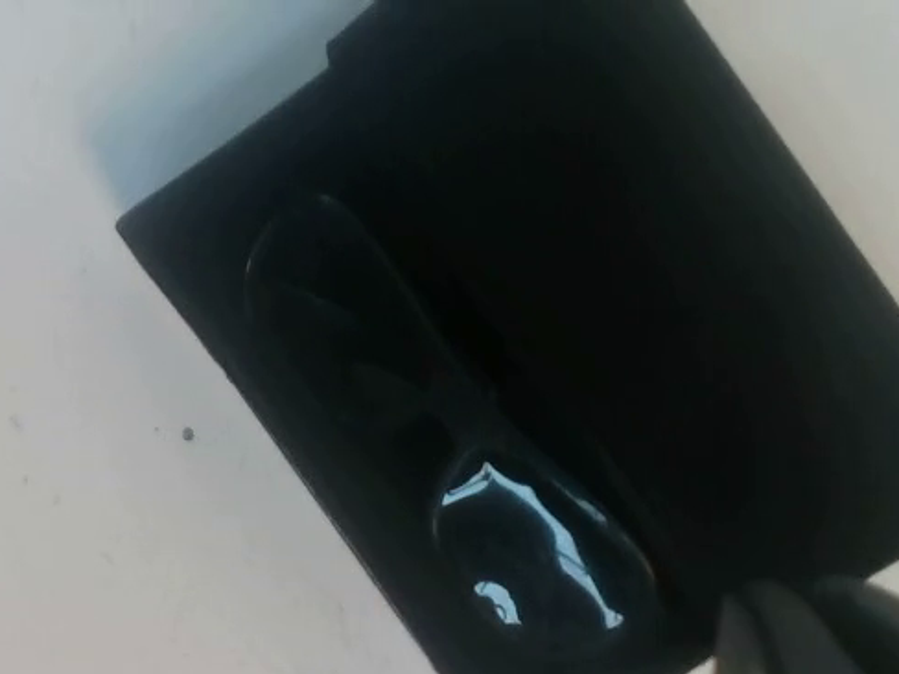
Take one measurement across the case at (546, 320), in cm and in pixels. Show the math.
True span ≈ 16.0 cm
Edges: (342, 33), (734, 586)
Span in the image = √((734 - 342)² + (586 - 33)²) = 678 px
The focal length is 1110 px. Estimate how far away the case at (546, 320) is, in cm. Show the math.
Depth = focal length · true span / span in the image = 1110 · 16.0 / 678 = 26.2 cm
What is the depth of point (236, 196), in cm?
27.0
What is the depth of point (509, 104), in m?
0.265
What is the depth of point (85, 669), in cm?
30.4
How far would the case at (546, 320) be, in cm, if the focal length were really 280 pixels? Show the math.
Depth = focal length · true span / span in the image = 280 · 16.0 / 678 = 6.6 cm
